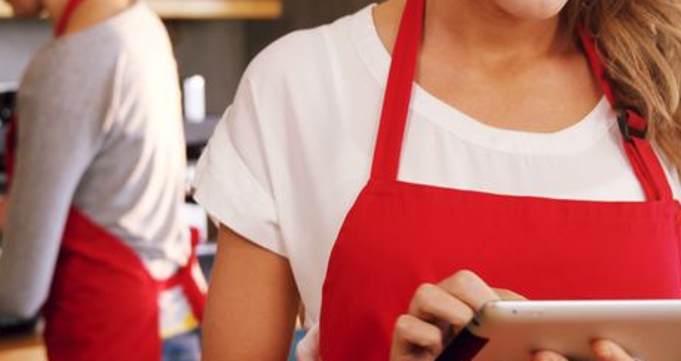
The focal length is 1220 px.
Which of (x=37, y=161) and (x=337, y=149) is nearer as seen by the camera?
(x=337, y=149)

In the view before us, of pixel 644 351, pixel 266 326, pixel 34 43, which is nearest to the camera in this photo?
pixel 644 351

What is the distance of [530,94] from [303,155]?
26 centimetres

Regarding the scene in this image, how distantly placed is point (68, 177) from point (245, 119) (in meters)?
1.04

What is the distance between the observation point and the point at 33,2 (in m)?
2.41

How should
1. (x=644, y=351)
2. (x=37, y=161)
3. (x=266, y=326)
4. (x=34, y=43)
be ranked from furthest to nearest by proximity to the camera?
1. (x=34, y=43)
2. (x=37, y=161)
3. (x=266, y=326)
4. (x=644, y=351)

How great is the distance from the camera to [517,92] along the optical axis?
128 cm

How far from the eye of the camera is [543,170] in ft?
4.01

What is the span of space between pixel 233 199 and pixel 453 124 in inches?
9.2

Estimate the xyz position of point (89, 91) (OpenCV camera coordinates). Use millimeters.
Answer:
(-454, -161, 2192)

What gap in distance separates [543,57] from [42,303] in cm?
138

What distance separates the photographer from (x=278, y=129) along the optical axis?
121cm

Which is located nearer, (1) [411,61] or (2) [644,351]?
(2) [644,351]

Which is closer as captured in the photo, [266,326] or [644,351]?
[644,351]

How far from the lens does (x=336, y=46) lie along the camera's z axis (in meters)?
1.25

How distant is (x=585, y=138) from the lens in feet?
4.12

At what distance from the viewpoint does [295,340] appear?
2011mm

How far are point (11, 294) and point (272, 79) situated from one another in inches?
48.5

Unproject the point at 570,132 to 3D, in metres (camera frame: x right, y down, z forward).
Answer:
(0.24, -0.05, 1.25)

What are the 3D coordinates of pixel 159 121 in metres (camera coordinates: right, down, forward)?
(-0.35, -0.11, 2.33)

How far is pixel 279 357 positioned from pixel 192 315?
1349 millimetres

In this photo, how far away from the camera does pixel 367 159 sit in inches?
47.5

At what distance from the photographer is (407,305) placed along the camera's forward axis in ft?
3.82
